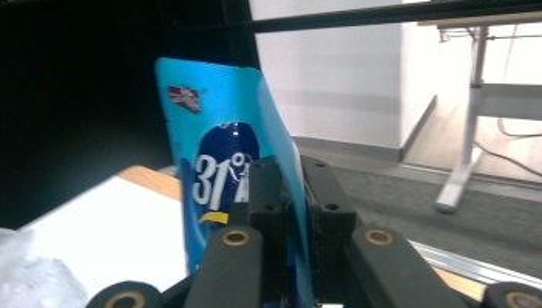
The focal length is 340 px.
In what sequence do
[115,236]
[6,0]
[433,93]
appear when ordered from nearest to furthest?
[115,236], [6,0], [433,93]

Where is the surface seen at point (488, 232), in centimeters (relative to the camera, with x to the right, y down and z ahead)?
(78.0, 28.3, 121.5)

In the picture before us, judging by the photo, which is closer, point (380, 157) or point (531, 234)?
point (531, 234)

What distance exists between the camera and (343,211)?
7.6 centimetres

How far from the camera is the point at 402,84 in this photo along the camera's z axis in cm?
153.1

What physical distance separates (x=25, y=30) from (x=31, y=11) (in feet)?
0.215

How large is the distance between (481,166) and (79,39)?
178.2 centimetres

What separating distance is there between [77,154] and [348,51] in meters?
1.263

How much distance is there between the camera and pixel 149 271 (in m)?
0.402

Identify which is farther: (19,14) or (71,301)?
(19,14)

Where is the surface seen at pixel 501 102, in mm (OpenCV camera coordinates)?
(927, -204, 1387)

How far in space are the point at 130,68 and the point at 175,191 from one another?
1.067 m

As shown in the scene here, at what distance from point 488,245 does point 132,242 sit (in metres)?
1.196

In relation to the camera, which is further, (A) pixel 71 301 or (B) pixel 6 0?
(B) pixel 6 0

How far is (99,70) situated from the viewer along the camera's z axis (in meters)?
1.332

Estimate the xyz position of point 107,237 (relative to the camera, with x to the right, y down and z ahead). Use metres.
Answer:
(-0.239, 0.122, 0.475)

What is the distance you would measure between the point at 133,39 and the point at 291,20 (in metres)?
0.723

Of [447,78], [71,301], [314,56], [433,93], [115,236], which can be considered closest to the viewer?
[71,301]

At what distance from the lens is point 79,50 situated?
1251 millimetres

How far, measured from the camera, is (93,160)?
1.380 m

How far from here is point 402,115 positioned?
1605mm

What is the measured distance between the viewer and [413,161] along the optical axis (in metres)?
1.680

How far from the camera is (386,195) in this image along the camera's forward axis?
58.46 inches
